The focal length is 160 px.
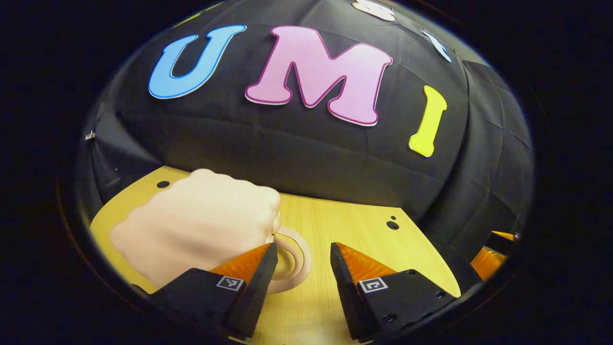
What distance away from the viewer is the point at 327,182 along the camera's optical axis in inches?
21.06

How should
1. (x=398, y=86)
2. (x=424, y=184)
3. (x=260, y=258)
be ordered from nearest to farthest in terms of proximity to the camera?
(x=260, y=258), (x=398, y=86), (x=424, y=184)

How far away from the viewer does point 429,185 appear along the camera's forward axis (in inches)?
22.81

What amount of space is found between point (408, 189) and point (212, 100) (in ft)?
2.658

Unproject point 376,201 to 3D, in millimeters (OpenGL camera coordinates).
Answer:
(280, -121, -602)

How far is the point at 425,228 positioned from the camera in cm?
67.2

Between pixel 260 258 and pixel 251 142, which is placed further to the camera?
pixel 251 142

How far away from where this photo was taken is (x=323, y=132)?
0.419 meters

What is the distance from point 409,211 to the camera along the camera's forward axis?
2.190 ft

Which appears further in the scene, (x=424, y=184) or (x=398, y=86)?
(x=424, y=184)

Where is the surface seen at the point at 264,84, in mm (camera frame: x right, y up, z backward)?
(-114, 261, -317)

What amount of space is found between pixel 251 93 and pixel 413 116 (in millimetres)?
499

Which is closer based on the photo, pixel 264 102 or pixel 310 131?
pixel 264 102

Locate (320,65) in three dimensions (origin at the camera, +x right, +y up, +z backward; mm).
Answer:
(26, 317, -300)

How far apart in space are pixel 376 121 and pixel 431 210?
70.8 cm

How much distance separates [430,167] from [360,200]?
14.13 inches

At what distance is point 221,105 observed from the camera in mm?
335

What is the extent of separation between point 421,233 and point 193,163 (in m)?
0.956

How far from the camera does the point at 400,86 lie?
34.1 cm

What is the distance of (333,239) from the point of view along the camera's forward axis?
400 mm

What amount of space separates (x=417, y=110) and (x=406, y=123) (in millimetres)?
74

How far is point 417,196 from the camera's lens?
61.2cm

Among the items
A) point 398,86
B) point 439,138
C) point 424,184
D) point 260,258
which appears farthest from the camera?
point 424,184
